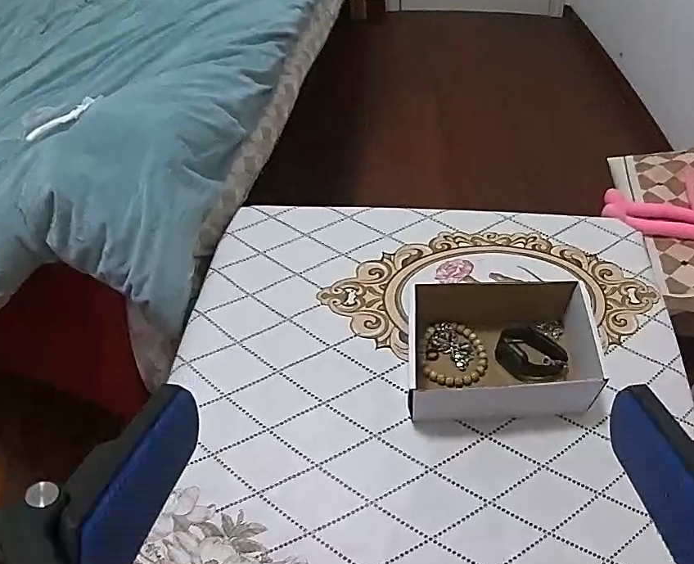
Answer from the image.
the blue duvet at pixel column 70, row 111 vs the open white cardboard box at pixel column 504, row 402 depth delta: 14.0 centimeters
distance camera to the spot at pixel column 127, row 64: 84.2 centimeters
sensor-to-spot at pixel column 659, row 185 distance: 98.1 centimeters
measured depth of the patterned table at pixel column 365, row 504: 43.2 centimeters
